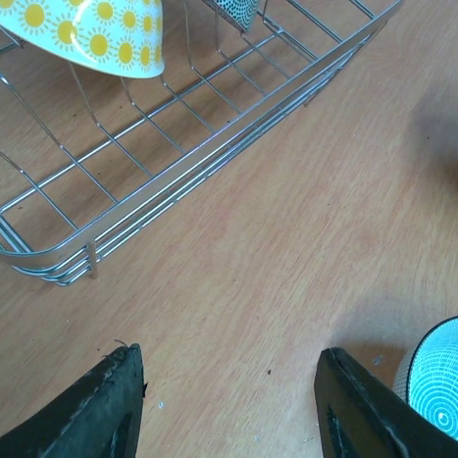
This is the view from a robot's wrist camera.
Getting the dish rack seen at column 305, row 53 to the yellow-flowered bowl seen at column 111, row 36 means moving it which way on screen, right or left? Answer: left
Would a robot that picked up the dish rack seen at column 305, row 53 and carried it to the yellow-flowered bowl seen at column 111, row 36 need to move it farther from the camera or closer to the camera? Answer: closer
